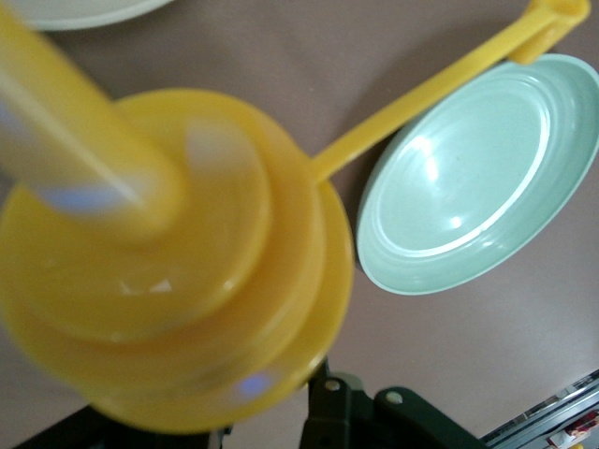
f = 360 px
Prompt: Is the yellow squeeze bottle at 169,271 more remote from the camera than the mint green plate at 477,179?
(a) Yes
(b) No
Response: b

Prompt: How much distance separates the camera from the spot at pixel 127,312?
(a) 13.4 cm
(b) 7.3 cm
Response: b

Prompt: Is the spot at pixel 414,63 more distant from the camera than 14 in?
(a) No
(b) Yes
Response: a

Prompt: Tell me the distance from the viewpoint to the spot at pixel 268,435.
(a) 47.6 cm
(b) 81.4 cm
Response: a

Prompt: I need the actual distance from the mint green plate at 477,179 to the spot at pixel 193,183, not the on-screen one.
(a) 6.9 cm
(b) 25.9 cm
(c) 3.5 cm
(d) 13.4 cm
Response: b

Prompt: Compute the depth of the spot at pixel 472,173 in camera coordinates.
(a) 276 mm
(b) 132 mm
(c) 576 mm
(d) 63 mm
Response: a

